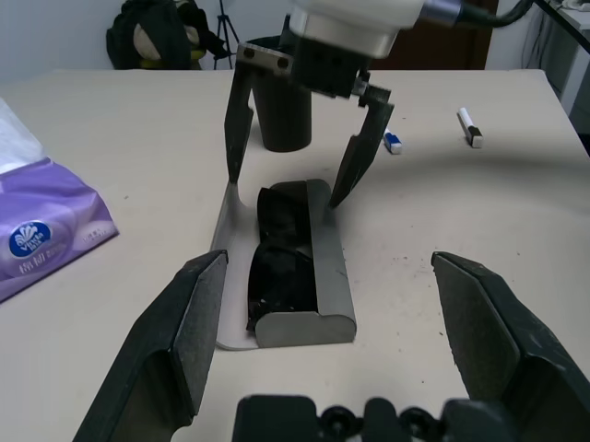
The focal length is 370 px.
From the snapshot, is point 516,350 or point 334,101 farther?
point 334,101

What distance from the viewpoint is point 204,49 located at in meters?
1.633

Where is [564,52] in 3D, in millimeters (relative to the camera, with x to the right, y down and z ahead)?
(967, -619, 1293)

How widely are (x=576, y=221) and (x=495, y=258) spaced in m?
0.083

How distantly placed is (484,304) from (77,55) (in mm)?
1891

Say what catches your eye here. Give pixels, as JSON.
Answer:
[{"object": "grey glasses case", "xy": [333, 284]}]

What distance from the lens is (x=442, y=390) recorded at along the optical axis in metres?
0.180

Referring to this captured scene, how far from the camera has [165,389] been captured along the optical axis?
75mm

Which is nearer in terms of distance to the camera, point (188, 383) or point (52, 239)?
point (188, 383)

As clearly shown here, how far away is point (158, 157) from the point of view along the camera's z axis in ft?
1.484

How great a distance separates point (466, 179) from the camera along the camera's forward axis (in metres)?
0.341

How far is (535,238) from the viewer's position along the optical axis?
265mm

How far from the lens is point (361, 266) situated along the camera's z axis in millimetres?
260

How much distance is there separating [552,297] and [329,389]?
0.149 metres

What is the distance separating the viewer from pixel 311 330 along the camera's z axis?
20.3 centimetres

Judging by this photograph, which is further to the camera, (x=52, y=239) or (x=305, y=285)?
(x=52, y=239)

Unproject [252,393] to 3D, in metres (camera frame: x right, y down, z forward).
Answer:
(-0.024, 0.090, 0.189)

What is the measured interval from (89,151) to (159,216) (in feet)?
0.772
